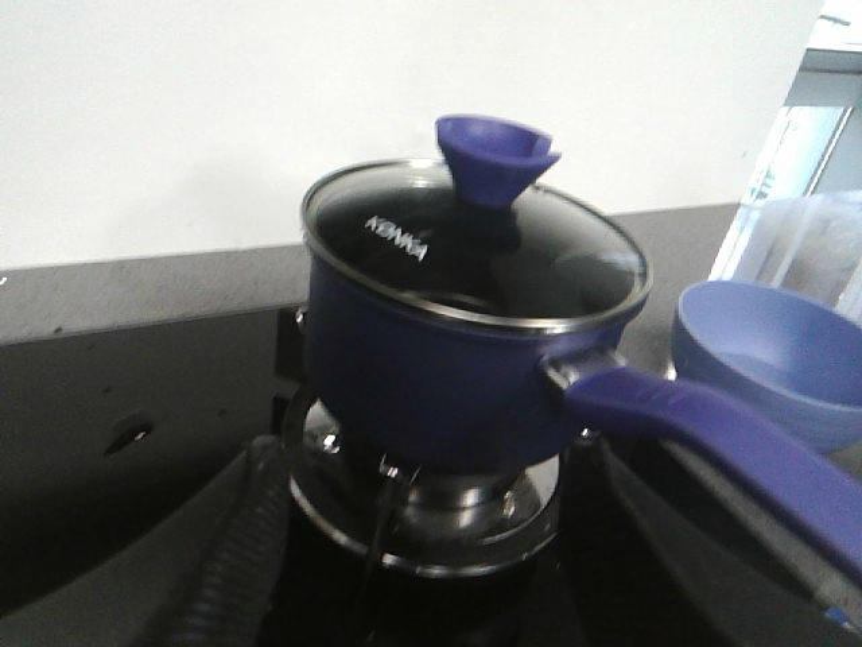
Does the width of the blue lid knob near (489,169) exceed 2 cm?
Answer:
Yes.
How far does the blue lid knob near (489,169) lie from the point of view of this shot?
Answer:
Approximately 276 mm.
